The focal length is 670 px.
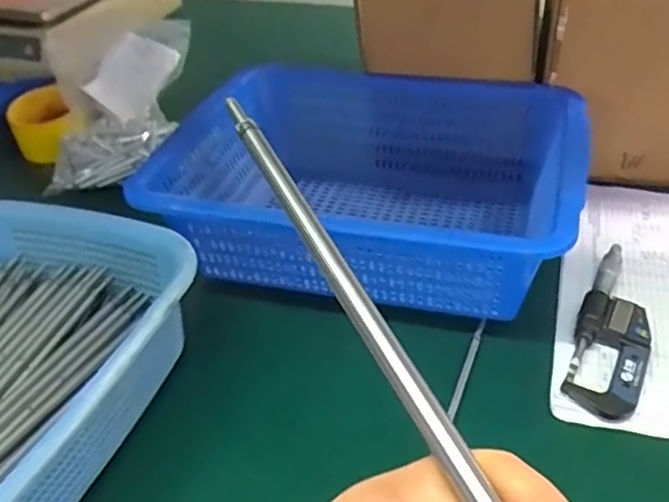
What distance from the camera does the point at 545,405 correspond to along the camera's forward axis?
467 mm

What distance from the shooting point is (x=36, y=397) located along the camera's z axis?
443 millimetres

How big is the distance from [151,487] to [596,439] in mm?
302

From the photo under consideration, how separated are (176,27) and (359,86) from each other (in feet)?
0.79

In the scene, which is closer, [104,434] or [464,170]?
[104,434]

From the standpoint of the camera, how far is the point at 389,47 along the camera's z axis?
0.66m

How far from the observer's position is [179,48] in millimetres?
799

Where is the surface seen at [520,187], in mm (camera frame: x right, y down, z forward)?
(185, -63, 655)

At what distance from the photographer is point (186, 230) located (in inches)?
21.89

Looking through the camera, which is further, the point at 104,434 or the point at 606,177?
the point at 606,177

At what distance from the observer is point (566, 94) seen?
1.974 feet

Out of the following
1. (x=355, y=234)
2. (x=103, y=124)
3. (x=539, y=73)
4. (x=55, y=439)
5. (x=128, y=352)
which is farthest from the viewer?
(x=103, y=124)

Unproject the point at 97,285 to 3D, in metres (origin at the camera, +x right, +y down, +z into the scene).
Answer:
(-0.184, 0.027, 0.540)

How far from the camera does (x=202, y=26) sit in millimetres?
801

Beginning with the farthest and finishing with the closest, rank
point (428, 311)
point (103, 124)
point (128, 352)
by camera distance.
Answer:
point (103, 124)
point (428, 311)
point (128, 352)

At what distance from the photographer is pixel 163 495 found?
45.5cm

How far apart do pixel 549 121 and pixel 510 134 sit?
5.2 centimetres

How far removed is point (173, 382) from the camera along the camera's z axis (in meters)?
0.52

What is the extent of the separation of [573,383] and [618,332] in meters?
0.06

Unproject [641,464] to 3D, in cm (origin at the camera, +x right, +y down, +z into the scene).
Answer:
(20.1, 14.0, 42.6)

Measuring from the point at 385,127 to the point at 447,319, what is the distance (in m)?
0.24

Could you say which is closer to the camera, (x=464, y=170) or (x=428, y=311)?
(x=428, y=311)

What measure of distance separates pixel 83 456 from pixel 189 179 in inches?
10.14
